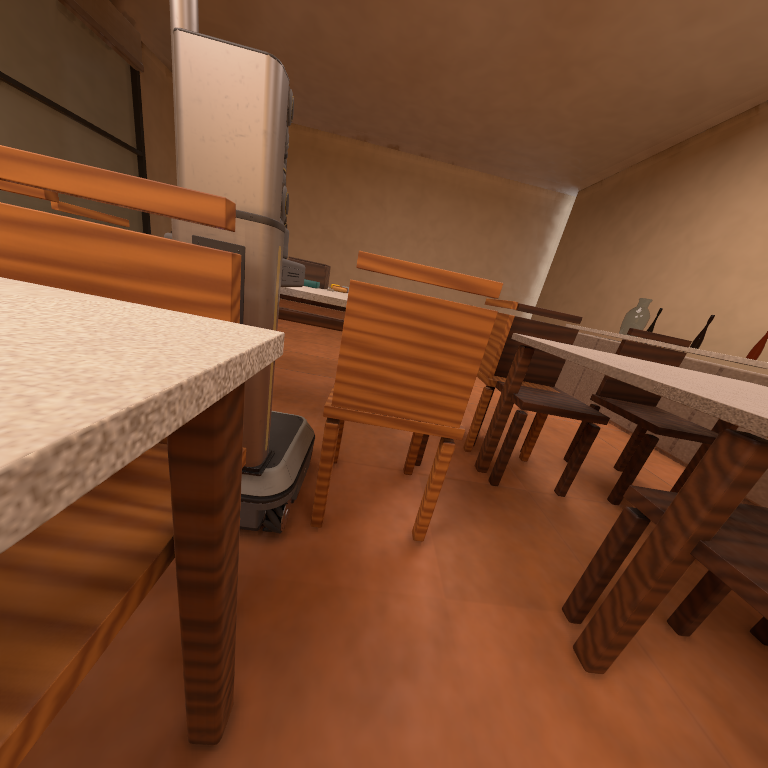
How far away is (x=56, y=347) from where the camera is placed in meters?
0.171

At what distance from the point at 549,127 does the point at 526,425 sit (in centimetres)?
560.4

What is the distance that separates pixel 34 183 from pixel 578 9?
16.900 feet

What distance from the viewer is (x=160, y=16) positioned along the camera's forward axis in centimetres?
413.9

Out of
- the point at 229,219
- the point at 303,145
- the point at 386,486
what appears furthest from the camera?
the point at 303,145

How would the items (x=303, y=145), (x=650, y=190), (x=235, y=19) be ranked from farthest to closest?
(x=303, y=145)
(x=650, y=190)
(x=235, y=19)

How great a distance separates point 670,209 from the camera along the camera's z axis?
4.373m

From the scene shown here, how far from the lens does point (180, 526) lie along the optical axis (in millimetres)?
325

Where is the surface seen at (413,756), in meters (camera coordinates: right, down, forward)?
(0.058, 0.737, 0.538)

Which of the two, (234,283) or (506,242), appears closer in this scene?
(234,283)

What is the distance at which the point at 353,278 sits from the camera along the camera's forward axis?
295.58 inches

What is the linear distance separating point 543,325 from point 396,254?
660.8 centimetres

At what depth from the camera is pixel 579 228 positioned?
251.34 inches

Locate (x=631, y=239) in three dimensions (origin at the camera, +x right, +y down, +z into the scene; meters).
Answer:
(4.524, -2.641, 4.972)

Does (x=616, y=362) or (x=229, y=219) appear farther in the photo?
(x=616, y=362)

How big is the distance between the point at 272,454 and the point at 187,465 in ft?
2.162

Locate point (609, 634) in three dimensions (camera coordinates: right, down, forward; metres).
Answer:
(0.566, 0.629, 0.683)

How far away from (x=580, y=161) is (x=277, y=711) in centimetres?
825.4

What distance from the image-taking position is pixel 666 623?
2.975ft

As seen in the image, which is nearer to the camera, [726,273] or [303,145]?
[726,273]

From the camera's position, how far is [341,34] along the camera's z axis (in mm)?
3786

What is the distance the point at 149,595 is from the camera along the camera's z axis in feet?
2.282

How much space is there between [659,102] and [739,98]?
2.695ft
